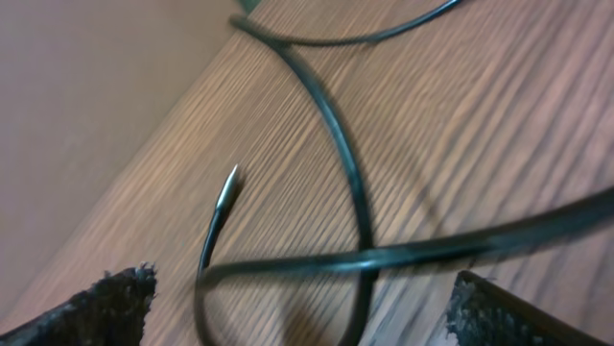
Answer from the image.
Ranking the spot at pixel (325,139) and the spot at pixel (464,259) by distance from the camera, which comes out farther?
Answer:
the spot at pixel (325,139)
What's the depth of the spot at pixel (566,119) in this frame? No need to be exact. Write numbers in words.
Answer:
fourteen centimetres
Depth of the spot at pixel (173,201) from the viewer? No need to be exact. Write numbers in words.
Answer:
twenty-four centimetres
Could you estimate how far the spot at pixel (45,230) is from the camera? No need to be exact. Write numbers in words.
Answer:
twenty-six centimetres
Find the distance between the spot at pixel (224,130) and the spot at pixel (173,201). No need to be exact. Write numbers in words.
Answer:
seven centimetres
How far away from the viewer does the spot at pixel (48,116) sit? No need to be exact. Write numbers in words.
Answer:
twenty-four centimetres
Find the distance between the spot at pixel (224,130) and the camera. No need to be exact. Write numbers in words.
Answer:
twenty-five centimetres
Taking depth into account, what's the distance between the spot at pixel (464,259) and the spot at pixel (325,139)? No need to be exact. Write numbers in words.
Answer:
ten centimetres
